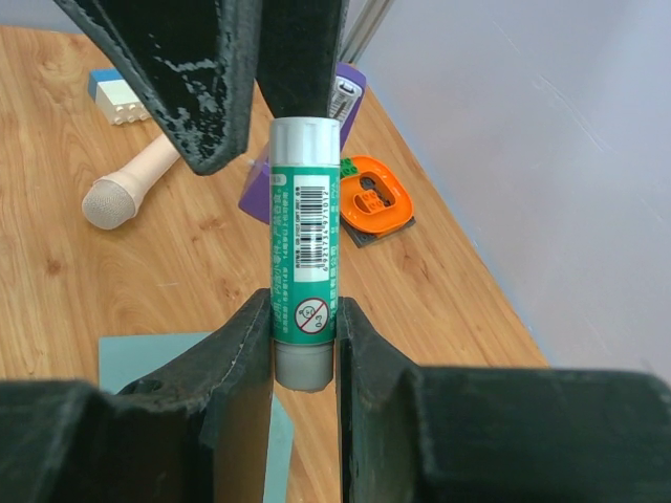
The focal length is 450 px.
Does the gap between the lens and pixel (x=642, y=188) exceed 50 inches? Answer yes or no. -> no
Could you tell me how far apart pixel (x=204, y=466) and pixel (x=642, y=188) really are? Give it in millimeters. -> 644 millimeters
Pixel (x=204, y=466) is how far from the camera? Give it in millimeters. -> 65 millimeters
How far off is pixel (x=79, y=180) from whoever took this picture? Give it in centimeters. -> 47.1 centimeters
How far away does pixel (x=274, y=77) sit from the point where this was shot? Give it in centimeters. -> 13.5 centimeters
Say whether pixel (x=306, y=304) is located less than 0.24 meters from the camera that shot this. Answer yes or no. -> yes
